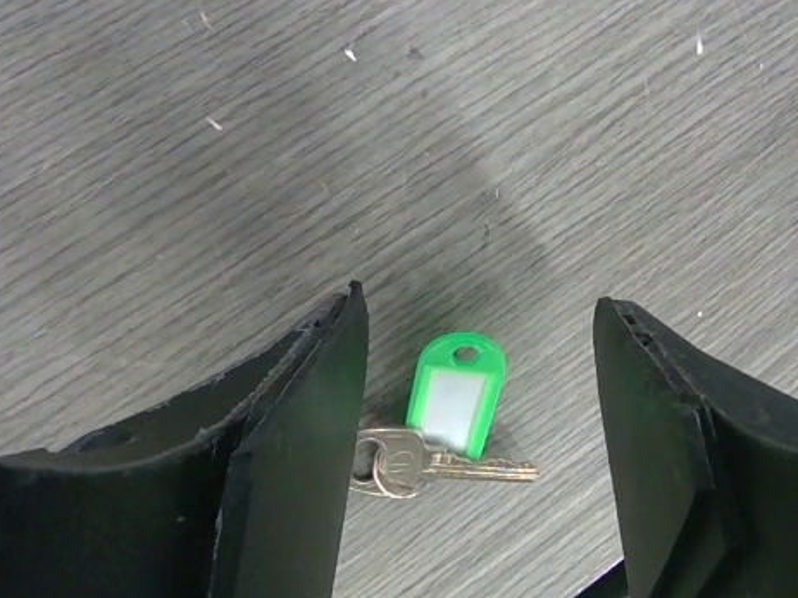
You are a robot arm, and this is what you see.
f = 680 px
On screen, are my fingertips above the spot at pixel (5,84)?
No.
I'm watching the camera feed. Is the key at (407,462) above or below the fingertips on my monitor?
Below.
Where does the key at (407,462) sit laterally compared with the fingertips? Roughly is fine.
21 mm to the left.
